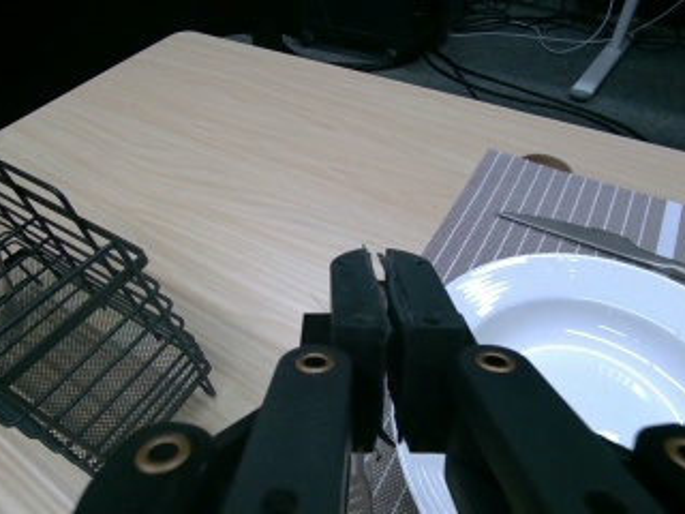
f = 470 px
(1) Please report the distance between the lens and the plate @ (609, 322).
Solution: Approximately 28.8 centimetres
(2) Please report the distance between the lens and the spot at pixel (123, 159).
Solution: Approximately 47.0 centimetres
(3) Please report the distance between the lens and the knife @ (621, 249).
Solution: Approximately 34.4 centimetres
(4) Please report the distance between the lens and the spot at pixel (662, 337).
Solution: Approximately 27.6 centimetres
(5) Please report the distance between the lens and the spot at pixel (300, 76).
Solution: Approximately 55.7 centimetres
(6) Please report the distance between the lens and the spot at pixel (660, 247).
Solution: Approximately 34.9 centimetres
